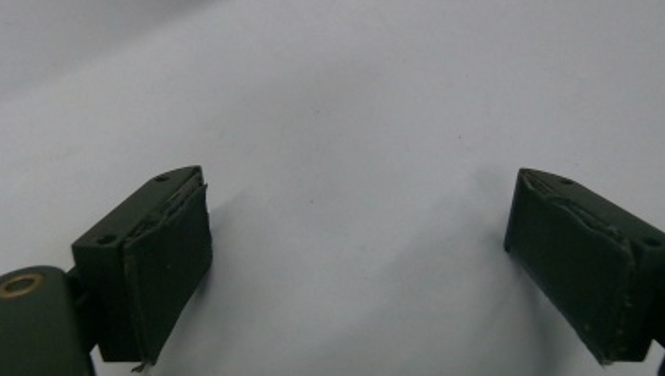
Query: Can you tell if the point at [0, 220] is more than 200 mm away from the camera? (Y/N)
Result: N
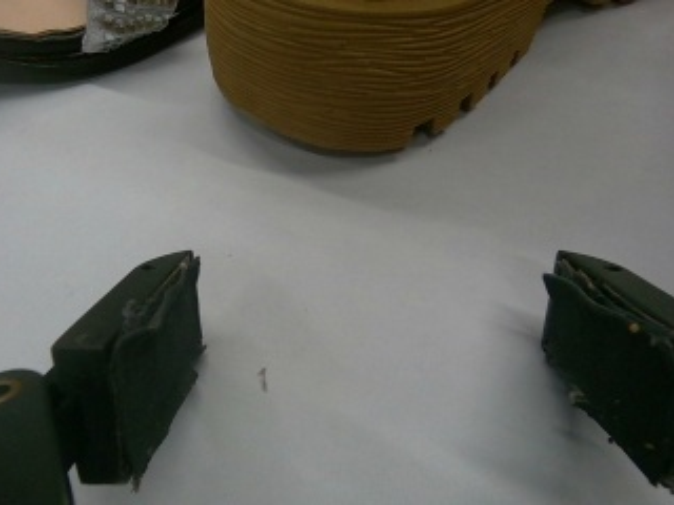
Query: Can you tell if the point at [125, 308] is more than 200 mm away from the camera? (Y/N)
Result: N
